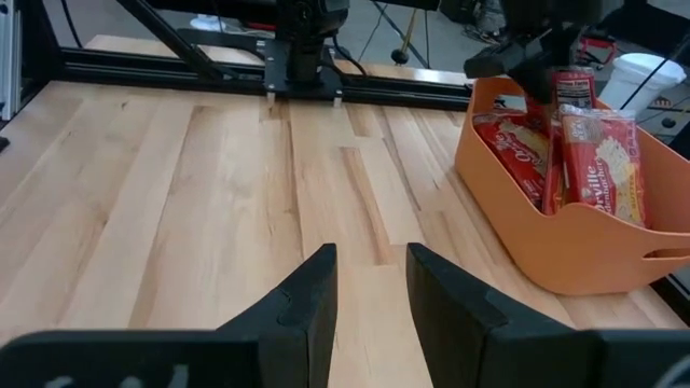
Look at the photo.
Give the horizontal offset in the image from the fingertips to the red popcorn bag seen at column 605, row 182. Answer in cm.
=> right 24.7 centimeters
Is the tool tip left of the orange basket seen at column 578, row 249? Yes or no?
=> yes
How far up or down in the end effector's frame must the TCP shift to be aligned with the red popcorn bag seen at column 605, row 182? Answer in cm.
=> down 5.1 centimeters
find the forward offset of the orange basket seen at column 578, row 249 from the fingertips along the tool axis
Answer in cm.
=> 16.9 centimeters
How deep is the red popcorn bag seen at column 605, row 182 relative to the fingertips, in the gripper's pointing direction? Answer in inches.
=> 8.9 inches
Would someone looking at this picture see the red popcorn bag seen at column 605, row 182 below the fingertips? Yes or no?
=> no
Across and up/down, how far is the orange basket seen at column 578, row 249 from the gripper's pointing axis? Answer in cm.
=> right 19.4 centimeters; down 9.3 centimeters
